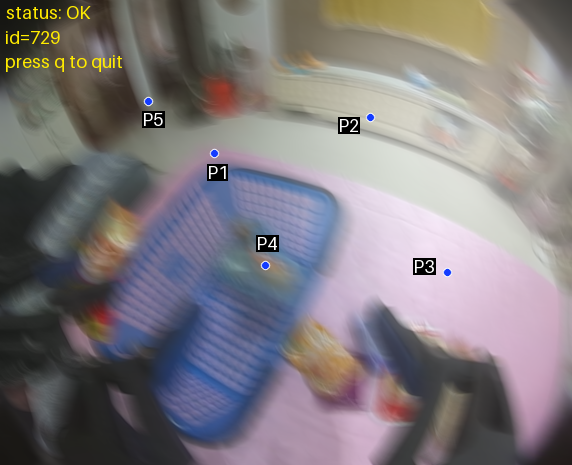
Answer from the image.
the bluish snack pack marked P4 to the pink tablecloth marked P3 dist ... 30.1 centimeters
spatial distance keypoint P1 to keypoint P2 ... 120.5 centimeters
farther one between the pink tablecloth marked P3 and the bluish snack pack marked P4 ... The pink tablecloth
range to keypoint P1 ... 50.0 centimeters
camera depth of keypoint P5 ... 193.5 centimeters
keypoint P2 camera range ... 122.1 centimeters
